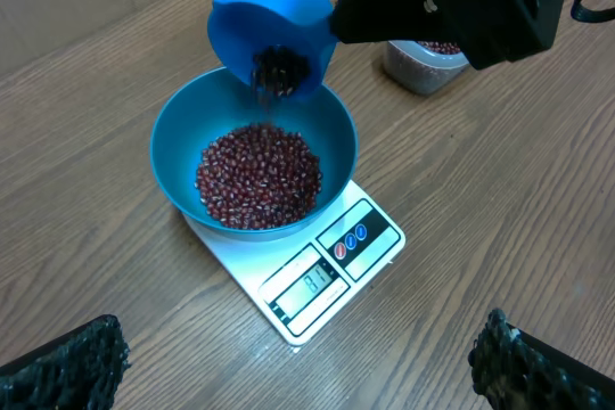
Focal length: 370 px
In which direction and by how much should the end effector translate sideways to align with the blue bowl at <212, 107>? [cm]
9.0 cm to the left or so.
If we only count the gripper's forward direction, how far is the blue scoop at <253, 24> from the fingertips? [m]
0.196 m from the fingertips.
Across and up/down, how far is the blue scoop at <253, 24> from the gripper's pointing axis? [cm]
Aligning the claw with the blue scoop at <253, 24> in the tool frame takes 3.4 cm to the left and 7.3 cm up.
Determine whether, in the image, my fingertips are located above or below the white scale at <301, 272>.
The fingertips appear below the white scale at <301, 272> in the image.
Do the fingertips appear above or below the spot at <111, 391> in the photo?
In the photo, the fingertips are above the spot at <111, 391>.
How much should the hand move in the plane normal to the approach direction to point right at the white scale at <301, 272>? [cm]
Shift 0.5 cm to the left and 13.1 cm down.
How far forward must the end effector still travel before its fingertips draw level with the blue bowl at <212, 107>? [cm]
About 28.5 cm along the axis.
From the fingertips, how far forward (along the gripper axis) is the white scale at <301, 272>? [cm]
About 20.6 cm along the axis.
